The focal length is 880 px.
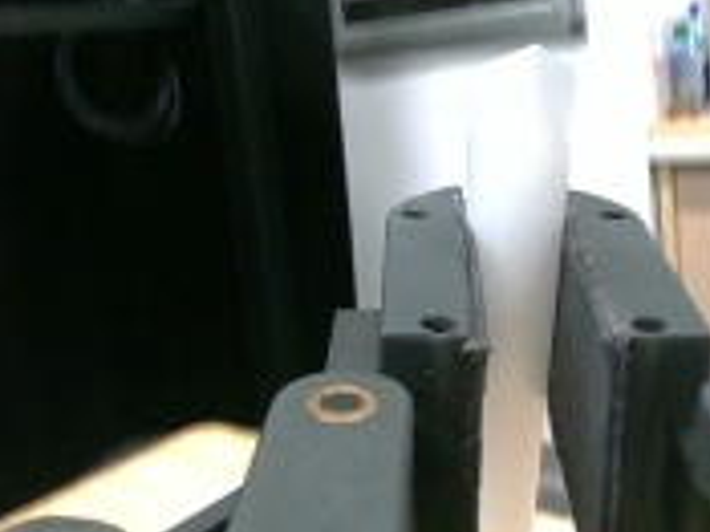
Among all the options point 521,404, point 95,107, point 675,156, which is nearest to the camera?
point 521,404

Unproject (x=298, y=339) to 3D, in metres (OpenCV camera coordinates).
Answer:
(-0.116, 0.153, 1.916)

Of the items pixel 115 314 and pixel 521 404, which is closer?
pixel 521 404

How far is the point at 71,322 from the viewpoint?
1679 millimetres

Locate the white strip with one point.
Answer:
[509,156]

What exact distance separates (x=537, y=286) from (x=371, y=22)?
1.85 m

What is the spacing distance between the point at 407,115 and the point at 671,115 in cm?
56.6

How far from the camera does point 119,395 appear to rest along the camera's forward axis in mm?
1765

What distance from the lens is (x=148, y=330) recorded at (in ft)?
5.88

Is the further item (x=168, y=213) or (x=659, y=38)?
(x=168, y=213)

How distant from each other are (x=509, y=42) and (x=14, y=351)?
41.81 inches

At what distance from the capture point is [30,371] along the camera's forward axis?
1.64 meters

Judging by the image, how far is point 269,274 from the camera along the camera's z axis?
1.85 m

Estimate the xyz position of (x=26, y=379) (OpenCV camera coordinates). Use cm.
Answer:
(-57.8, 19.9, 163.2)

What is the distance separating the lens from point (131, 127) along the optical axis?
172.0 cm

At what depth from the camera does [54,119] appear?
161.8 centimetres

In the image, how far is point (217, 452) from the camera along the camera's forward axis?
76.5 cm
